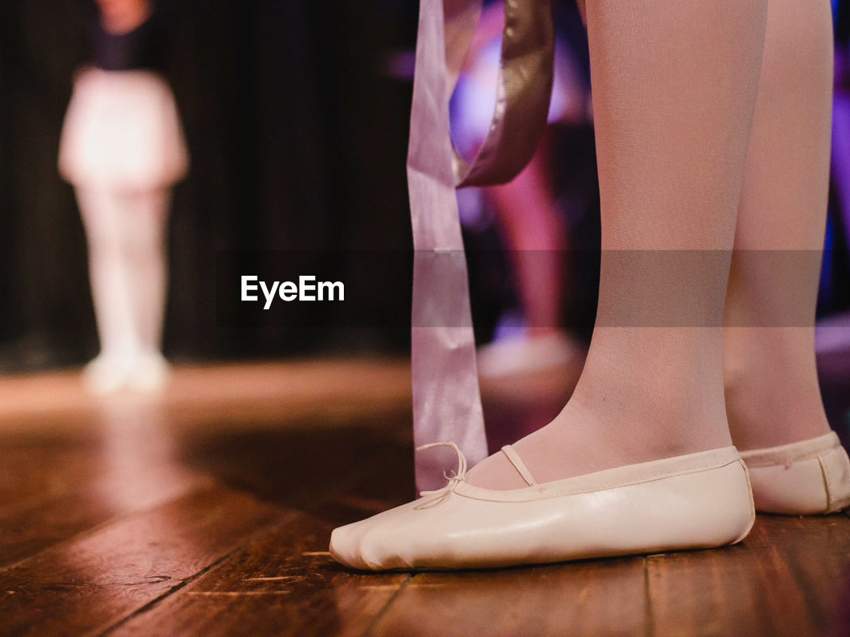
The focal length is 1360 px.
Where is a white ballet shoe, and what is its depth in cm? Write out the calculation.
Position in the image: (561, 516)
Edges: (331, 544), (748, 495)
Span in pixels = √((748 − 331)² + (544 − 495)²) = 420 px
Real span ≈ 21.6 cm
Distance = focal length × real span / span in pixels = 1360 × 21.6 / 420 = 69.9 cm
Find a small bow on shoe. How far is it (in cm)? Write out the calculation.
Position in the image: (449, 479)
Edges: (431, 507), (456, 443)
Span in pixels = √((456 − 431)² + (507 − 443)²) = 69 px
Real span ≈ 3.6 cm
Distance = focal length × real span / span in pixels = 1360 × 3.6 / 69 = 71.0 cm
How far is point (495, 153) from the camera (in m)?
0.804
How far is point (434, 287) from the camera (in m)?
0.776
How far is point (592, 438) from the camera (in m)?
0.712
